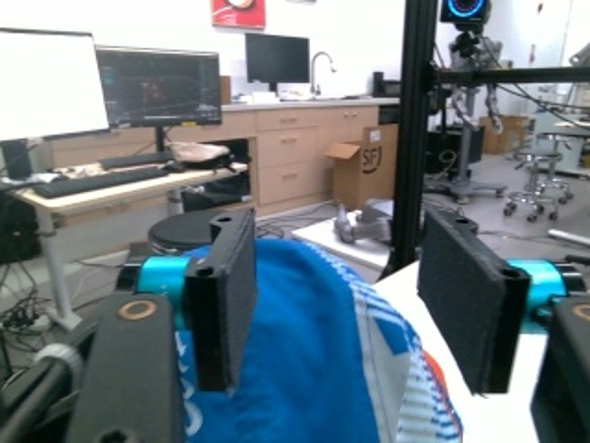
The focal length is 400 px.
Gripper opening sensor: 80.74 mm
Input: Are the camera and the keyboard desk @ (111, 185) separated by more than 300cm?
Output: No.
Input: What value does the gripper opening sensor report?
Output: The gripper opening sensor reports 80.74 mm.
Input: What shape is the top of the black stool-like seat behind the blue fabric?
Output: It is round.
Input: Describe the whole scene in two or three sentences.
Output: Two dark gripper jaws frame a blue fabric item with white markings in the foreground. Behind it is a lab or office space with monitors, keyboards on a desk, pale wooden cabinets and a cardboard box. Wheeled stools and some robotic equipment stand toward the right.
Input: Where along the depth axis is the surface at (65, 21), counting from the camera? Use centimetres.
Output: About 247cm.
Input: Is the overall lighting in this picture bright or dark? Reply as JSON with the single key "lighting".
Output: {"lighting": "bright"}
